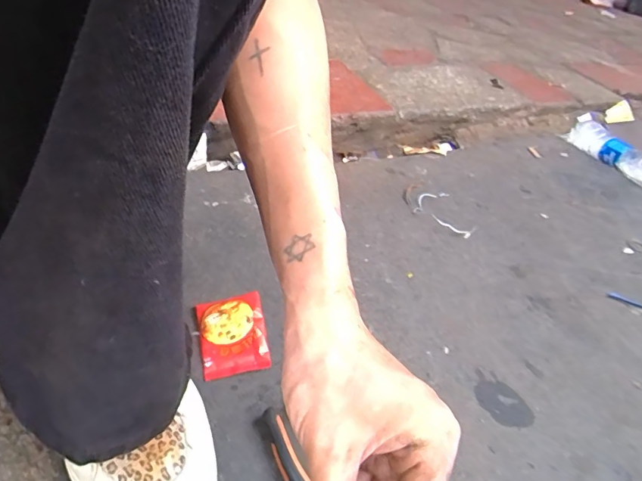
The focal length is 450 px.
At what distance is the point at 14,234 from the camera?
6.63 inches

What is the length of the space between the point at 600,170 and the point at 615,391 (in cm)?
67.7

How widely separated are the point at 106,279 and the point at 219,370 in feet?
0.950

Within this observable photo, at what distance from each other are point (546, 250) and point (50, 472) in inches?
27.33

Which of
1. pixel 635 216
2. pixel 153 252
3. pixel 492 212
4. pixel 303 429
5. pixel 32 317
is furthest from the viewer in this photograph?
pixel 635 216

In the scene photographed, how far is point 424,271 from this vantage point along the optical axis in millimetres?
613

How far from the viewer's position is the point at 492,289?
0.615 meters

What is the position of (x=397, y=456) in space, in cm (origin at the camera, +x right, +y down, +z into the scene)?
(3.4, 9.6, 20.4)

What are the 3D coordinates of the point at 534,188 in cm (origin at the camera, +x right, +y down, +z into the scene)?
(40.8, -10.0, 91.0)

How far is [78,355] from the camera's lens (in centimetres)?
18.3

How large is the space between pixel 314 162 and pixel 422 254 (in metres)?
0.418

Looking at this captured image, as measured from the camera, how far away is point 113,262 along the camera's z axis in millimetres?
153

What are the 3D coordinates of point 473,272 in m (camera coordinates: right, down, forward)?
(0.205, 0.044, 0.635)

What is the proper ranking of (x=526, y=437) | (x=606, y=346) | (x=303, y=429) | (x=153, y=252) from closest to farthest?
(x=153, y=252)
(x=303, y=429)
(x=526, y=437)
(x=606, y=346)

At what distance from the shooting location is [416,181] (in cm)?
81.8

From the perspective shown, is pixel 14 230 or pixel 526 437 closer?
pixel 14 230

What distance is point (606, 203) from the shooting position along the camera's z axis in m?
0.894

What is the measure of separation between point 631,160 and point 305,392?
1137 millimetres

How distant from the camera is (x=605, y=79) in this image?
1.643 meters

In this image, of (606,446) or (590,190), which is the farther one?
(590,190)

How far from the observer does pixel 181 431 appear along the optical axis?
32.8 centimetres

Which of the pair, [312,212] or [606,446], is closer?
[312,212]

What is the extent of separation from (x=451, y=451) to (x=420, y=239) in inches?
19.33
